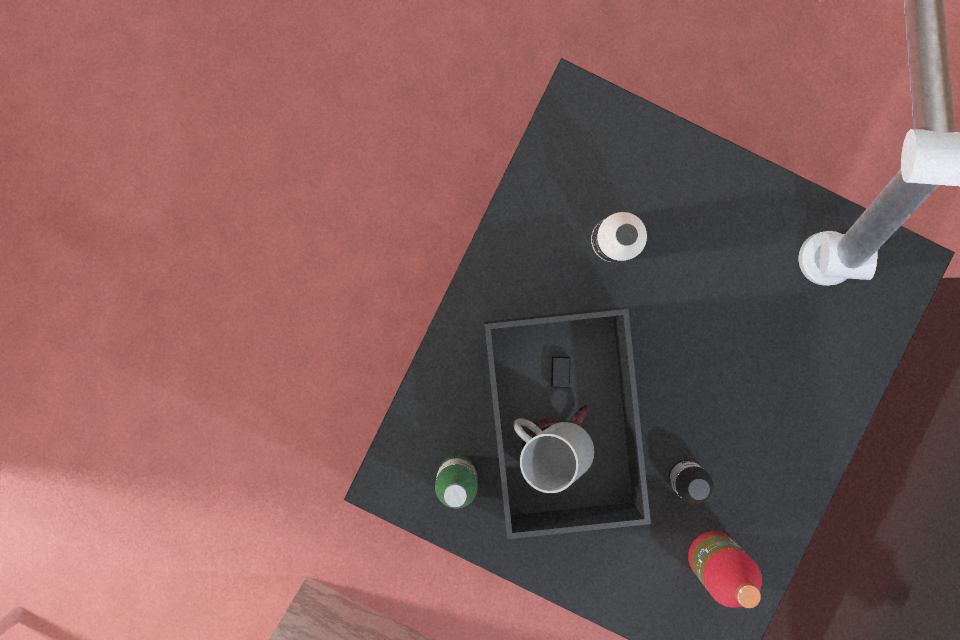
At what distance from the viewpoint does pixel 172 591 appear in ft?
9.554

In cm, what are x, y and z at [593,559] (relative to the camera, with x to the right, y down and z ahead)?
(17.0, 35.9, 229.4)

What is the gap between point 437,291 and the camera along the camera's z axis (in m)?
2.901

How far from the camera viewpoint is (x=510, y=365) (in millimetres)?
2285

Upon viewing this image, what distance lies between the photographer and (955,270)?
114.22 inches

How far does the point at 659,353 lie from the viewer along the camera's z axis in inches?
90.08

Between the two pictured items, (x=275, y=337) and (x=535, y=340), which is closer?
(x=535, y=340)

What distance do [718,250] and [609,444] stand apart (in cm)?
33.2

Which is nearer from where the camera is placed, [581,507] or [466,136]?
[581,507]

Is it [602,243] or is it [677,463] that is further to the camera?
[677,463]

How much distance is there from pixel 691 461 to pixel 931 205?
927mm

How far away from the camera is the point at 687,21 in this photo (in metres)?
2.892

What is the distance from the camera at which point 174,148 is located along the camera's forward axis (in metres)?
2.896

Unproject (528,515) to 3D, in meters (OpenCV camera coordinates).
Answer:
(0.072, 0.290, 2.269)

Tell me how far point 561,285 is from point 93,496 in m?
1.127

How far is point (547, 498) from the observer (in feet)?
7.511

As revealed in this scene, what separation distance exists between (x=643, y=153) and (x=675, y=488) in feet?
1.634

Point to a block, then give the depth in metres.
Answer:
(560,372), 2.256 metres
